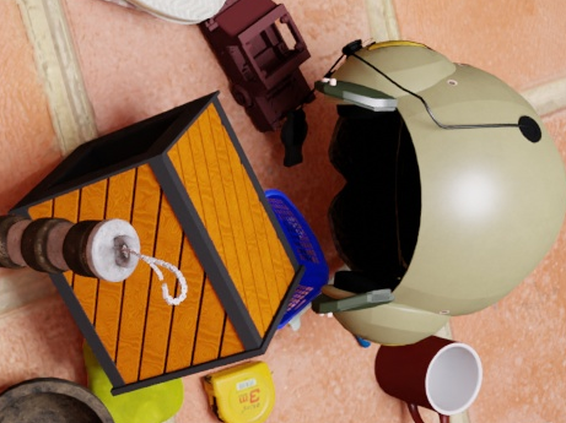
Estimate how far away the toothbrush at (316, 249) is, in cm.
110.8
